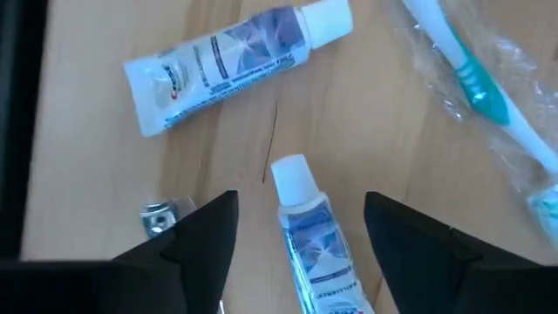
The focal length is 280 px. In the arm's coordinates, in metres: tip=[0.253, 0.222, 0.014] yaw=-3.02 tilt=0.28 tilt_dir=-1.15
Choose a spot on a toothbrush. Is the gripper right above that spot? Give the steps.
Toothbrush: at (475, 87)
Where the gripper would land: (305, 198)
Gap right in the image ≈ 0.070 m
Gap up in the image ≈ 0.046 m
Image right, in the arm's axes = (cos(yaw), sin(yaw)) = (cos(-3.02), sin(-3.02)) = (-0.993, -0.121)
Image up, in the arm's axes = (-sin(yaw), cos(yaw)) = (0.121, -0.993)
Move = gap right · image right + gap up · image up = 0.070 · (-0.993, -0.121) + 0.046 · (0.121, -0.993) = (-0.064, -0.054) m
Target = tip + move = (0.253, 0.222) + (-0.064, -0.054) = (0.189, 0.168) m
Distance to move = √((-0.064)² + (-0.054)²) = 0.084 m
Lined up (within 0.02 m)? 0.084 ≥ 0.02, so no
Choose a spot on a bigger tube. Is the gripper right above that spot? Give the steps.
Bigger tube: at (235, 57)
Where the gripper would land: (305, 198)
Gap right in the image ≈ -0.028 m
Gap up in the image ≈ 0.057 m
Image right, in the arm's axes = (cos(yaw), sin(yaw)) = (cos(-3.02), sin(-3.02)) = (-0.993, -0.121)
Image up, in the arm's axes = (-sin(yaw), cos(yaw)) = (0.121, -0.993)
Move = gap right · image right + gap up · image up = -0.028 · (-0.993, -0.121) + 0.057 · (0.121, -0.993) = (0.035, -0.053) m
Target = tip + move = (0.253, 0.222) + (0.035, -0.053) = (0.288, 0.169) m
Distance to move = √(0.035² + (-0.053)²) = 0.064 m
Lined up (within 0.02 m)? 0.064 ≥ 0.02, so no
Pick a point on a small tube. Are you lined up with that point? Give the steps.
Small tube: at (310, 231)
Where the gripper would land: (305, 198)
Gap right in the image ≈ 0.002 m
Gap up in the image ≈ -0.014 m
Image right, in the arm's axes = (cos(yaw), sin(yaw)) = (cos(-3.02), sin(-3.02)) = (-0.993, -0.121)
Image up, in the arm's axes = (-sin(yaw), cos(yaw)) = (0.121, -0.993)
Move = gap right · image right + gap up · image up = 0.002 · (-0.993, -0.121) + (-0.014) · (0.121, -0.993) = (-0.004, 0.014) m
Target = tip + move = (0.253, 0.222) + (-0.004, 0.014) = (0.249, 0.236) m
Distance to move = √((-0.004)² + 0.014²) = 0.015 m
Lined up (within 0.02 m)? 0.015 < 0.02, so yes
